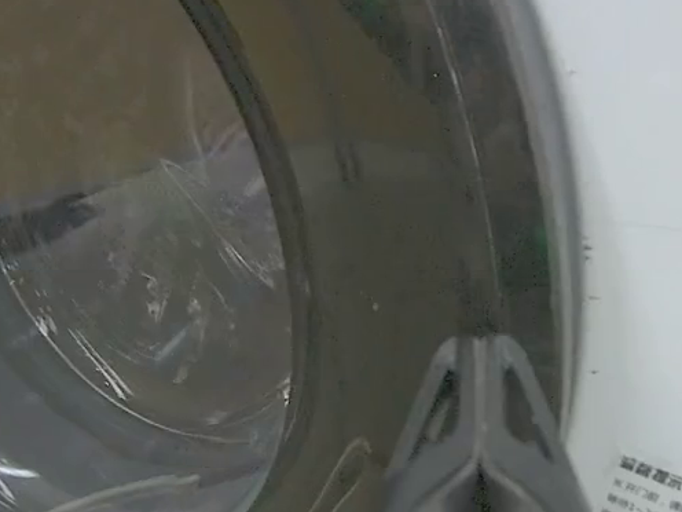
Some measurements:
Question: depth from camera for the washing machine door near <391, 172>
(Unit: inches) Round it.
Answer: roughly 7 in

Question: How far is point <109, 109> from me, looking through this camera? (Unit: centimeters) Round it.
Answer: roughly 29 cm

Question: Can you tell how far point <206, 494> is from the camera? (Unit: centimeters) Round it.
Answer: roughly 30 cm

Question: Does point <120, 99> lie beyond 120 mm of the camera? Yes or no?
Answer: yes

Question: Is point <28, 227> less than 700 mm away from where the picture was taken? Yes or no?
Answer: yes

